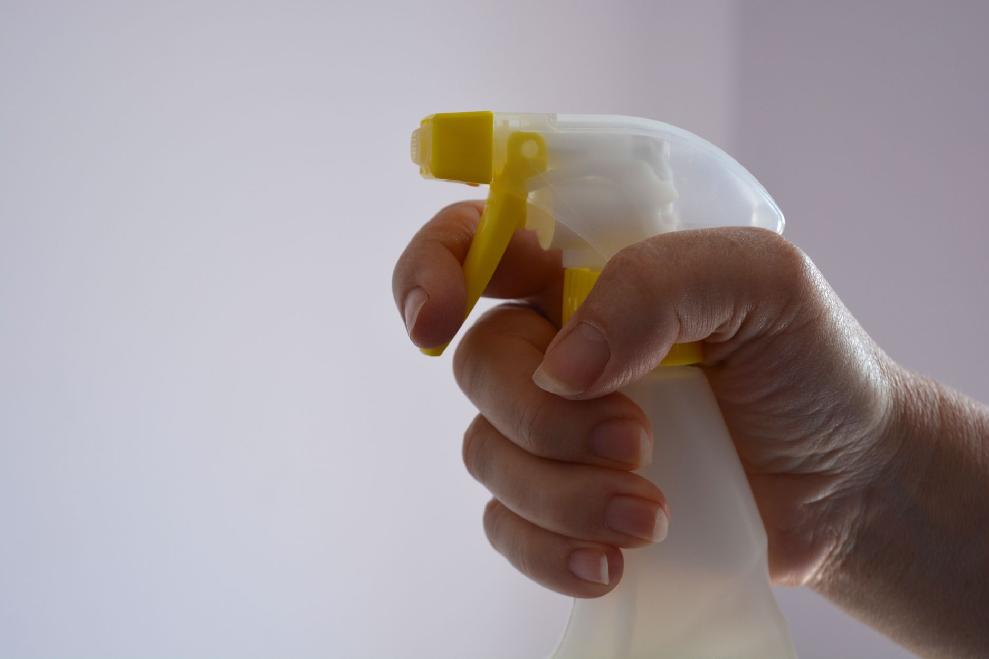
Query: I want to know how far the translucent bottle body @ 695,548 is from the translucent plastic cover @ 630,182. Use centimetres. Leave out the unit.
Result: 9.9
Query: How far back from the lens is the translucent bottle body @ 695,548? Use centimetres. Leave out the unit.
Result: 29.4
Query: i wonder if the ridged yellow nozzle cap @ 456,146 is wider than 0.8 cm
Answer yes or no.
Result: Yes
